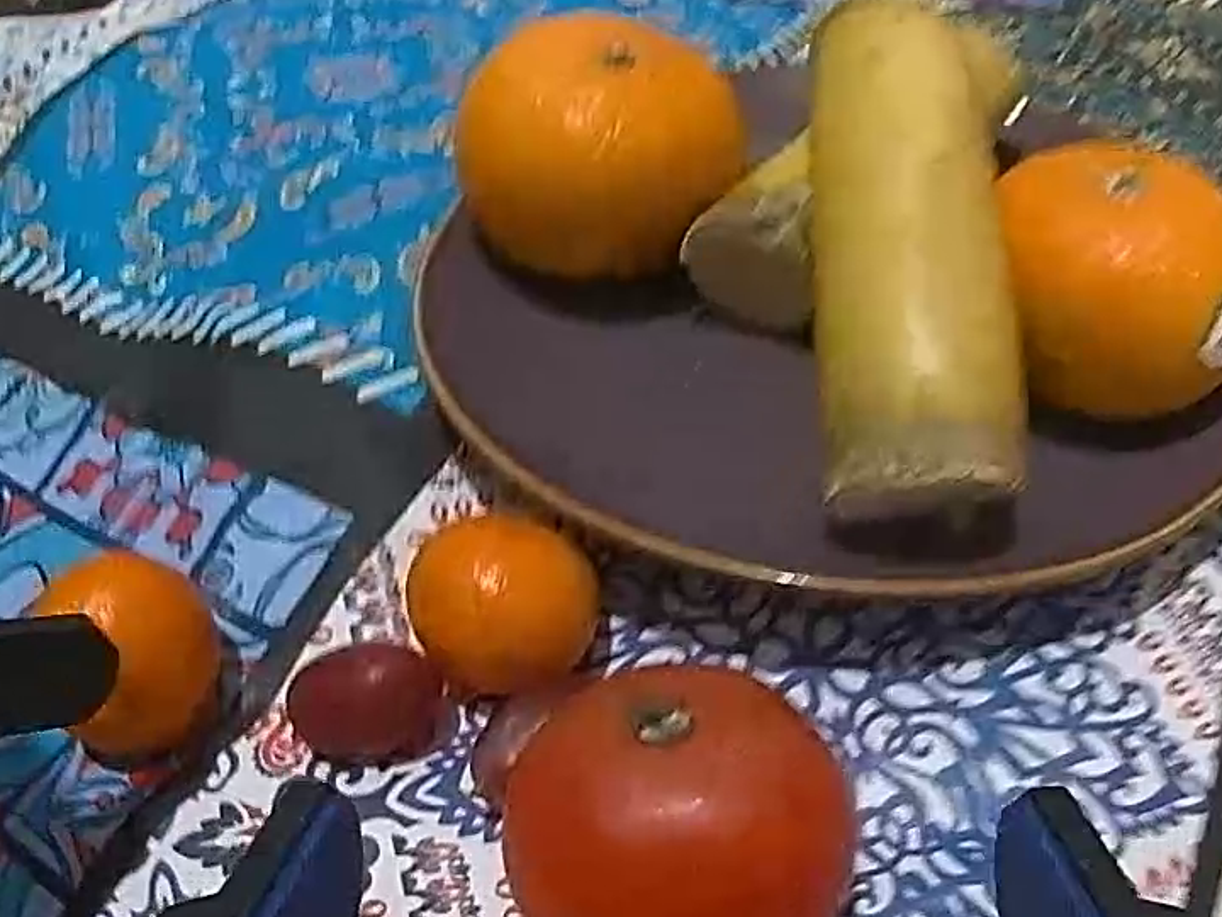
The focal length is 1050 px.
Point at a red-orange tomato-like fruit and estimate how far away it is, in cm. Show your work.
Location: (679, 817)
Edges: (502, 843), (853, 826)
Apparent size = √((853 - 502)² + (843 - 826)²) = 351 px
Real size ≈ 4.7 cm
Distance = focal length · real size / apparent size = 1050 · 4.7 / 351 = 14.1 cm
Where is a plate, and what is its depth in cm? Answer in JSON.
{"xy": [669, 427], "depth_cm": 21.3}
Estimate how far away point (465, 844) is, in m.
0.17
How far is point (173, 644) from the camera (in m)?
0.17
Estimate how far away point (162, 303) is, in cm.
26.8
